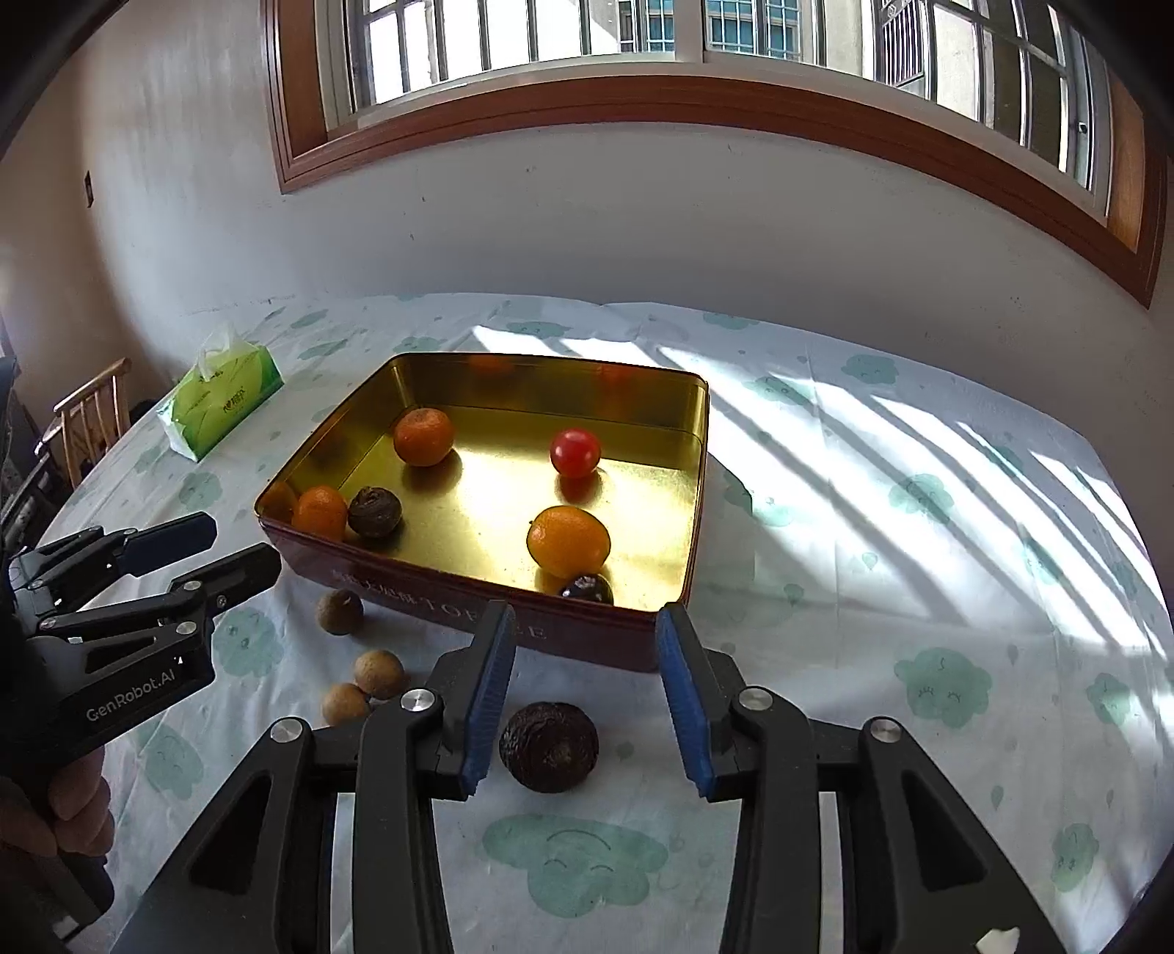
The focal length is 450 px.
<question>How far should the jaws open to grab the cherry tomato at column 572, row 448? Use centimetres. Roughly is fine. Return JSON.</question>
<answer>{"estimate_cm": 3}</answer>
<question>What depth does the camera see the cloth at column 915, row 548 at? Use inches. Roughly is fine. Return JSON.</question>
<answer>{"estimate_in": 9}</answer>
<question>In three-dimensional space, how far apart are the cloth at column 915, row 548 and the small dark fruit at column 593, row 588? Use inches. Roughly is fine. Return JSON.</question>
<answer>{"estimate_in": 8}</answer>
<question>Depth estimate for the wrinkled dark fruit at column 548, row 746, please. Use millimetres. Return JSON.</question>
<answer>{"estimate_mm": 148}</answer>
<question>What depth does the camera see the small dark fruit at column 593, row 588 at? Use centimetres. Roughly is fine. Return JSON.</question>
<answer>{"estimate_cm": 20}</answer>
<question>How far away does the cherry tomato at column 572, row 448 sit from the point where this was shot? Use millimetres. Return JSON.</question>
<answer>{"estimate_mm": 266}</answer>
